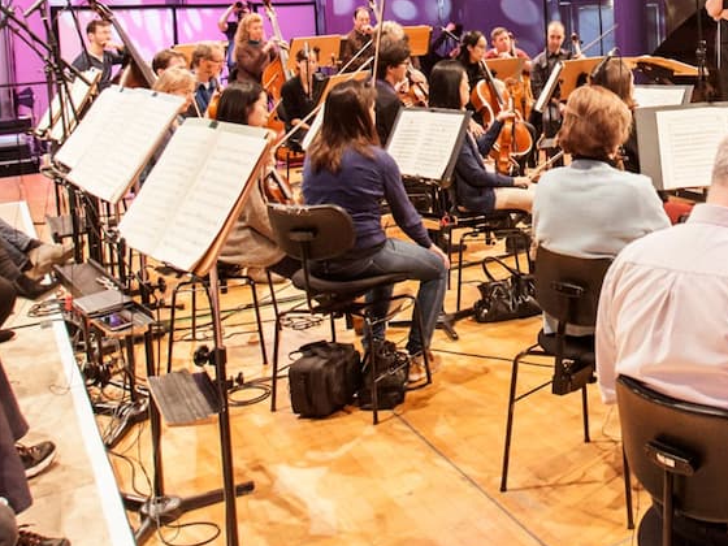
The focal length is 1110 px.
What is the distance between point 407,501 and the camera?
398cm

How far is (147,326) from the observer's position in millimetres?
4200

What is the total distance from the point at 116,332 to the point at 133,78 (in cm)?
301

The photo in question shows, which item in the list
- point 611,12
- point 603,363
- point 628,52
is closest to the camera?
point 603,363

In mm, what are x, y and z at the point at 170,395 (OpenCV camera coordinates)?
(-534, 355, 3550)

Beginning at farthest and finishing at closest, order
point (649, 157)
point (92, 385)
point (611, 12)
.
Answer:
point (611, 12)
point (92, 385)
point (649, 157)

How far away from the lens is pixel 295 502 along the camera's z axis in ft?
13.5

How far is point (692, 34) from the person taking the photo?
8.86 meters

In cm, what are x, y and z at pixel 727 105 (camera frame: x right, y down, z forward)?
(161, -75, 477)

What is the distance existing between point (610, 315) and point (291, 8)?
11.4 m

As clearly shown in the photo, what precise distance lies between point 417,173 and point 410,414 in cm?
151

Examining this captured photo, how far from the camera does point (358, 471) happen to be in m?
4.31

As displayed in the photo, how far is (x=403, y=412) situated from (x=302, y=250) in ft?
2.73

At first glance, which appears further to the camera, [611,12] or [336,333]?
[611,12]

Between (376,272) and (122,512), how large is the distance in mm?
1496

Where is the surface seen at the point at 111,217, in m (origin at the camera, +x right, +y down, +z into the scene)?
(-1.16, -0.28, 5.85)

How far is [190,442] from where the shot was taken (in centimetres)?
487

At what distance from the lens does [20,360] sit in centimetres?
605

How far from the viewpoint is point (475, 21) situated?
14148 millimetres

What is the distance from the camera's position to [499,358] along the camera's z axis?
547 centimetres

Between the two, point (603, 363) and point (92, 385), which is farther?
point (92, 385)

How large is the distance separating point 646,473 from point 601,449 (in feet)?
6.73

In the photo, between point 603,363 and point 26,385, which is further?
point 26,385
